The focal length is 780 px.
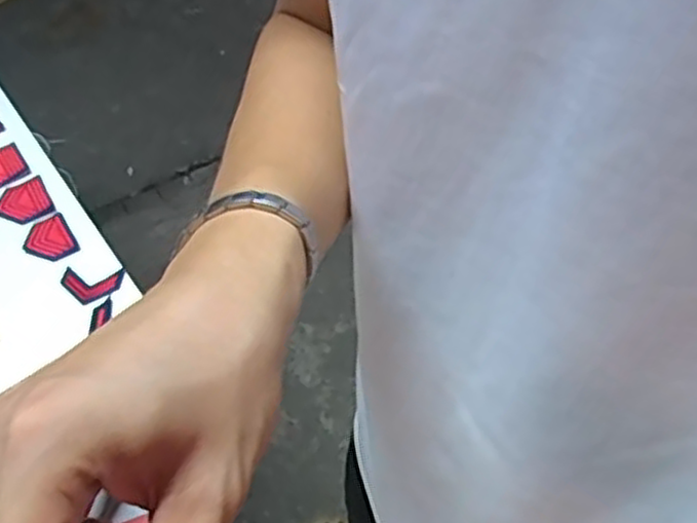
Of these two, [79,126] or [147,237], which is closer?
[147,237]

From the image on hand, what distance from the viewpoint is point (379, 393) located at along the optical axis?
423mm

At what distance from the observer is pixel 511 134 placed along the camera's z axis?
0.26 metres

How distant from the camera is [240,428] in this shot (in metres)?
0.21

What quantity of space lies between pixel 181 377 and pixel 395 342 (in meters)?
0.19

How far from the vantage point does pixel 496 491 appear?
1.143 feet

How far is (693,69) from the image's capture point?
0.20m

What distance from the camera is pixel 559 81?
23.2 centimetres

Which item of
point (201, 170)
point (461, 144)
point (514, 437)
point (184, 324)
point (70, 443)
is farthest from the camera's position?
point (201, 170)

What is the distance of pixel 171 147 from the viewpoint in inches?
75.03

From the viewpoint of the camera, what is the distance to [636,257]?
0.24 m

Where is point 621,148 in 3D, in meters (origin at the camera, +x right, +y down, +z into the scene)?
(0.075, -0.031, 0.222)

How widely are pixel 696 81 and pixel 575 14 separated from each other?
0.04 metres

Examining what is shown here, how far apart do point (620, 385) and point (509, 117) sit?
98 mm

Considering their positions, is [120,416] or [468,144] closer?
[120,416]

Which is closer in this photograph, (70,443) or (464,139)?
(70,443)

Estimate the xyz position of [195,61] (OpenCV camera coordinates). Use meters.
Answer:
(-0.422, -0.552, 2.109)

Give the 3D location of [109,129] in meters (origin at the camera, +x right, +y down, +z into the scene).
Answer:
(-0.609, -0.335, 1.928)

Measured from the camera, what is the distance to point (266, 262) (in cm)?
25.2

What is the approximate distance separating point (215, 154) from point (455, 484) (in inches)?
62.87

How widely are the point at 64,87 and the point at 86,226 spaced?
4.341 feet

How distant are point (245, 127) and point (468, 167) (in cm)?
11.7

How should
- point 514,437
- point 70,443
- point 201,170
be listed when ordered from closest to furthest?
point 70,443 → point 514,437 → point 201,170
